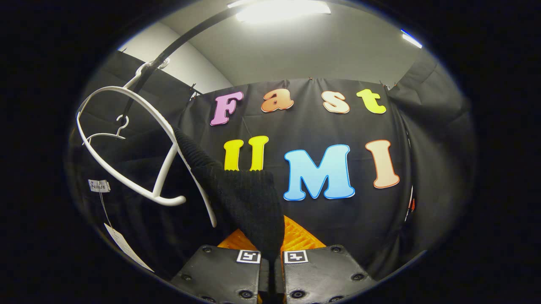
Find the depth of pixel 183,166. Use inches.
I'd say 5.5 inches.
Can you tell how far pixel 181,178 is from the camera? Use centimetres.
14.1 centimetres.
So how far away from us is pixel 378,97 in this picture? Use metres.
I'd estimate 0.684 metres.
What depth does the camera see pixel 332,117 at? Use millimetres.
728 millimetres.
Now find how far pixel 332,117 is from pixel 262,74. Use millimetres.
That's roughly 2109 millimetres.
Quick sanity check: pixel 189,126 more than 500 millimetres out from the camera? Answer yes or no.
yes
